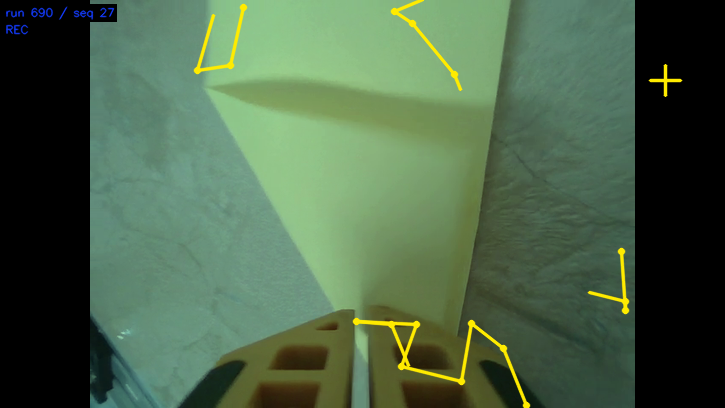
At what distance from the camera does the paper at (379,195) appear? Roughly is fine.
approximately 0.09 metres

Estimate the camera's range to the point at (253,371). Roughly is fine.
approximately 0.06 metres

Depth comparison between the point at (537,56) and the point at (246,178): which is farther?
the point at (246,178)

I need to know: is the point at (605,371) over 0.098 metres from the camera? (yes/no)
no

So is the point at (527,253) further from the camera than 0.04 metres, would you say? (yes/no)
yes

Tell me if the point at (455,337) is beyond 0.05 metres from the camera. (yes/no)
yes

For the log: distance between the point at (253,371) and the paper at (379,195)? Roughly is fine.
approximately 0.05 metres

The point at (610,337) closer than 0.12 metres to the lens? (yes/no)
yes

